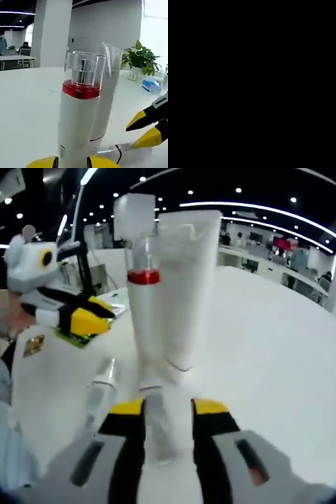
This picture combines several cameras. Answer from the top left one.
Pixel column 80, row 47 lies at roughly three hundred forty-seven centimetres from the camera.
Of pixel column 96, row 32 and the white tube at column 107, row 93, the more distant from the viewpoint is pixel column 96, row 32.
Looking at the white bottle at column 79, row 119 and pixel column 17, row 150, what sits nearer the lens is the white bottle at column 79, row 119.
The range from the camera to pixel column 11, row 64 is two hundred sixty-seven centimetres.
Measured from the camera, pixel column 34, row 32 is two hundred seventy-eight centimetres away.
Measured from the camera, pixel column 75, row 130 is fourteen centimetres away.
